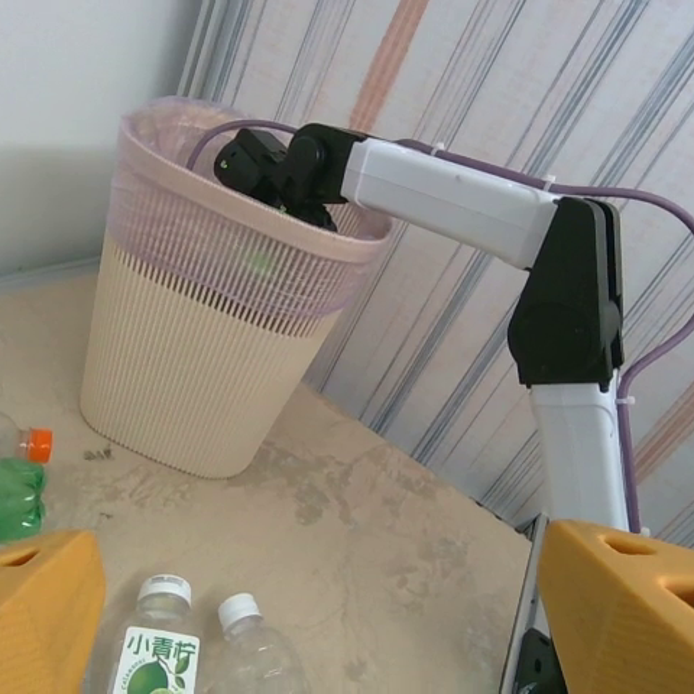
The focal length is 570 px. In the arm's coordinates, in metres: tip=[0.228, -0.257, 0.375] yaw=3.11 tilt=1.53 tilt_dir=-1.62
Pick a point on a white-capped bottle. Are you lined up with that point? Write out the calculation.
White-capped bottle: pixel (153, 652)
Where the gripper would land if lowered vertically: below the image
Offset right in the image ~ 0.009 m
Offset up in the image ~ 0.167 m
Image right, in the arm's axes = (cos(yaw), sin(yaw)) = (cos(3.11), sin(3.11)) = (-1.000, 0.032)
Image up, in the arm's axes = (-sin(yaw), cos(yaw)) = (-0.032, -1.000)
Move = offset right * image right + offset up * image up = 0.009 * (-1.000, 0.032) + 0.167 * (-0.032, -1.000) = (-0.014, -0.167) m
New position = tip + move = (0.228, -0.257) + (-0.014, -0.167) = (0.214, -0.424) m
Distance to move = sqrt((-0.014)**2 + (-0.167)**2) = 0.168 m
Lined up (within 0.02 m)? 0.168 >= 0.02, so no
